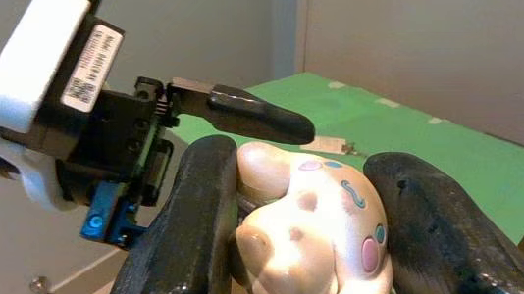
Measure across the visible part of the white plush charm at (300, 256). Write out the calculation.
True span ~ 3.4 cm
Opposite edges: (237, 254), (390, 259)
Span in pixels = sqrt((390 - 237)**2 + (259 - 254)**2) = 153 px
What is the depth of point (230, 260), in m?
0.08
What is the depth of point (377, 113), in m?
0.81
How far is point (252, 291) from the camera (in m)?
0.08
